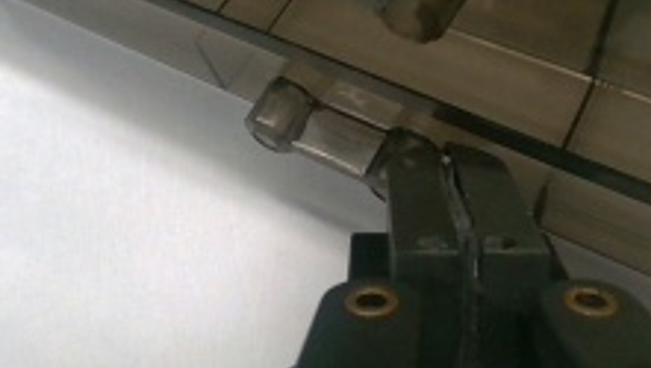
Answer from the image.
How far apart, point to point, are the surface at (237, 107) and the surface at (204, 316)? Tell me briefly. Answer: About 4.6 centimeters.
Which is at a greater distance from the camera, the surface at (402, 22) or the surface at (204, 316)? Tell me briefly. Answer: I'd go with the surface at (204, 316).
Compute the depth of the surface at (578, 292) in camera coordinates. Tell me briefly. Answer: 6.8 centimeters, roughly.
